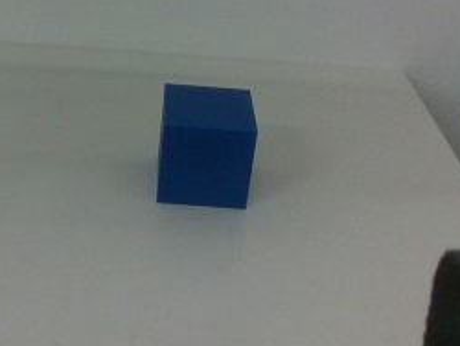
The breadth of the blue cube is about 5.0 cm.
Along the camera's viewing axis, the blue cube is 44.2 cm out.
